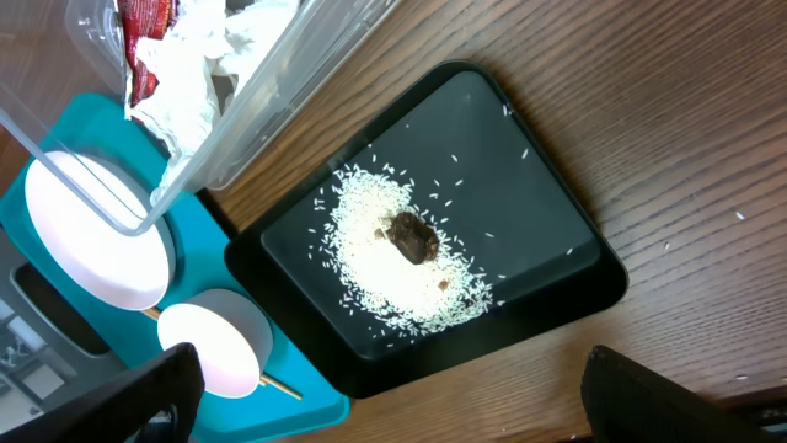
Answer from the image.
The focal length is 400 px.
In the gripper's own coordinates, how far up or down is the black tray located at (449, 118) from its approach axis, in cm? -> Up 2.1 centimeters.
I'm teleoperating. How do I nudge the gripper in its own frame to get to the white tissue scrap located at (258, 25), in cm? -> Left 8.8 centimeters; up 7.9 centimeters; forward 21.8 centimeters.
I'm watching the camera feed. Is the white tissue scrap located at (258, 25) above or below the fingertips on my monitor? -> Above.
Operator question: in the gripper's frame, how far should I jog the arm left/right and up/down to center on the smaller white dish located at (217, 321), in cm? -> Left 16.3 centimeters; down 16.9 centimeters.
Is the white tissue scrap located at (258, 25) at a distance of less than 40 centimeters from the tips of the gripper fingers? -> Yes.
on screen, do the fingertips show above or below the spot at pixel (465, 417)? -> Above.
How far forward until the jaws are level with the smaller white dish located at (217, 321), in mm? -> 225 millimeters.
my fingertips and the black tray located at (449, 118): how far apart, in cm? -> 21.0 centimeters.
